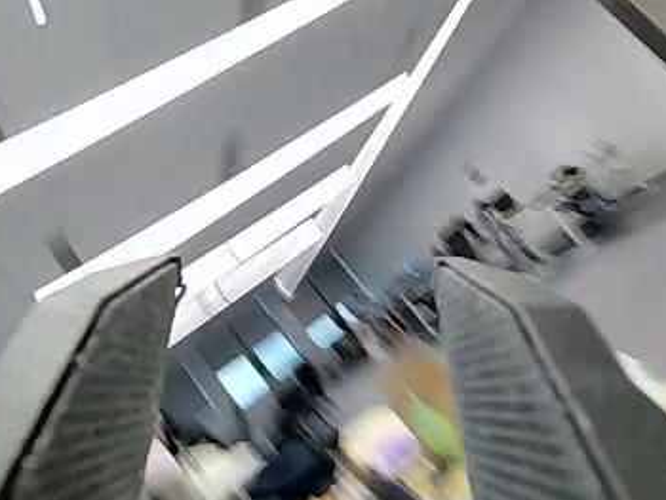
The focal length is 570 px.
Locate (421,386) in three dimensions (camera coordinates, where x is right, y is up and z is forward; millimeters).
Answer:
(211, -328, 1384)

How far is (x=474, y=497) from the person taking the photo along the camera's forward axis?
8.8cm

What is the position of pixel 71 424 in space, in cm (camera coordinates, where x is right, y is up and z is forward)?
(-2.9, -1.9, 6.2)

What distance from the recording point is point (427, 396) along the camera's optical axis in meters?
1.374

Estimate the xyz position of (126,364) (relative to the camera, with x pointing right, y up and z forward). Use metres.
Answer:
(-0.028, -0.016, 0.077)

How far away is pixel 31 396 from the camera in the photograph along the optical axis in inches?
2.37

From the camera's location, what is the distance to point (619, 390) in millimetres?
63

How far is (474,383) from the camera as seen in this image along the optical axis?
0.087 metres

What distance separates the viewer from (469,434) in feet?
0.293

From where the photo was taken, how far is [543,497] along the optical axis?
0.212ft

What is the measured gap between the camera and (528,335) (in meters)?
0.070

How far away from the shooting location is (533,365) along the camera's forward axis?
0.222ft

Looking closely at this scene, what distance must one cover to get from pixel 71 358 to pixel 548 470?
0.181 ft
